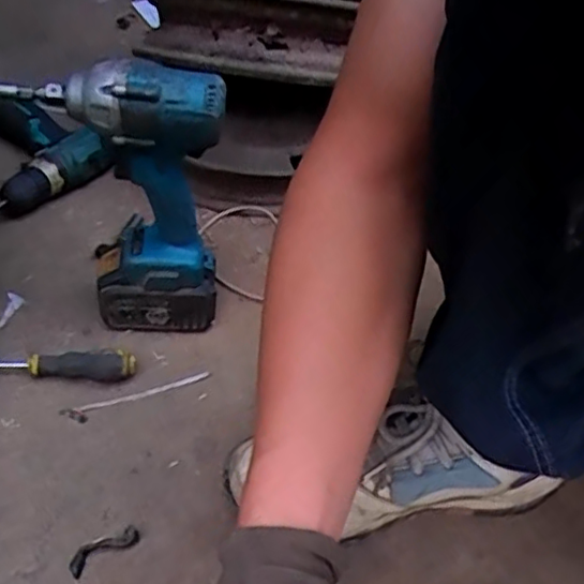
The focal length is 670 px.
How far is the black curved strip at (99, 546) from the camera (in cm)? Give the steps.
Edge pixels: (69, 569), (137, 528)
Actual size ≈ 5.9 cm
Size in pixels = √((137 - 69)² + (569 - 528)²) = 79 px
Distance = focal length × actual size / size in pixels = 670 × 5.9 / 79 = 50.0 cm
